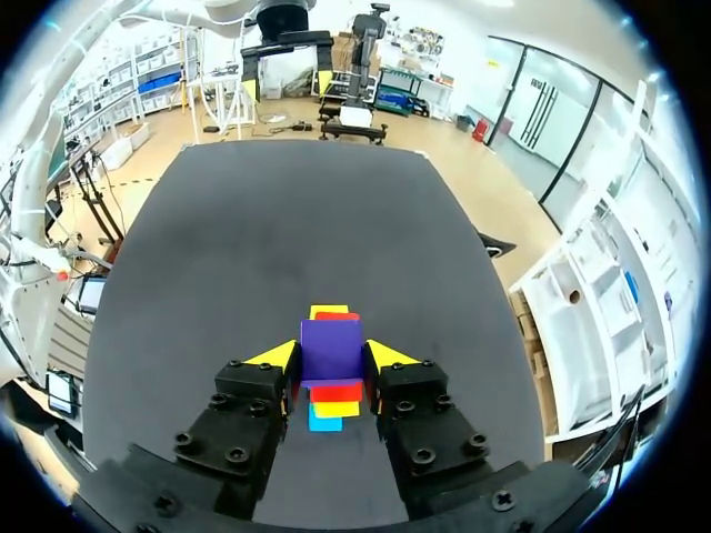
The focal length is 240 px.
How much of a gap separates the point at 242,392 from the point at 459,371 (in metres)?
0.272

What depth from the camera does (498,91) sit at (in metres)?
2.599

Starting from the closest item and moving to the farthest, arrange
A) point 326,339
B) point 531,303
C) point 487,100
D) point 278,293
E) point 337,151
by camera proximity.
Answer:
point 326,339 < point 278,293 < point 337,151 < point 531,303 < point 487,100

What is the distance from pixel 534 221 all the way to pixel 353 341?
9.796 feet

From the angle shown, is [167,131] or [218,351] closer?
[218,351]

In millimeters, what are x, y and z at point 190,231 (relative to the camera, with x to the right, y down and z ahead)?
(-239, -44, 317)

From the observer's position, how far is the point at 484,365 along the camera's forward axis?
25.1 centimetres

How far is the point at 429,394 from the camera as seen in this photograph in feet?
0.228

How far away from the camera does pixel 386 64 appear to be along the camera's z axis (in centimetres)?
276.7

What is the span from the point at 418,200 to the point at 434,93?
13.896ft

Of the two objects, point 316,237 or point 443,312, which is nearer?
point 443,312

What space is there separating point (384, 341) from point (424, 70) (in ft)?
14.558

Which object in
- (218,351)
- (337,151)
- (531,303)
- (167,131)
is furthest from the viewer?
(167,131)

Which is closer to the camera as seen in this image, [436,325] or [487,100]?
[436,325]

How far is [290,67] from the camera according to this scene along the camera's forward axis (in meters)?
2.644

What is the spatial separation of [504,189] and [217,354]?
3.142 metres

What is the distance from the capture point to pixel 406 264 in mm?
339

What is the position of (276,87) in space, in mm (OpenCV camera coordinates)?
(-1020, -2713, 2867)

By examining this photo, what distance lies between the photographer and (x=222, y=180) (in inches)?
15.78

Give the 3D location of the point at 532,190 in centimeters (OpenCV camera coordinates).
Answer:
(289.0, -103.9, 255.0)

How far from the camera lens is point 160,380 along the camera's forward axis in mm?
184

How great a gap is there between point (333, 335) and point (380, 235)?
10.74 inches

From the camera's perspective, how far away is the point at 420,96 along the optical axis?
3217mm
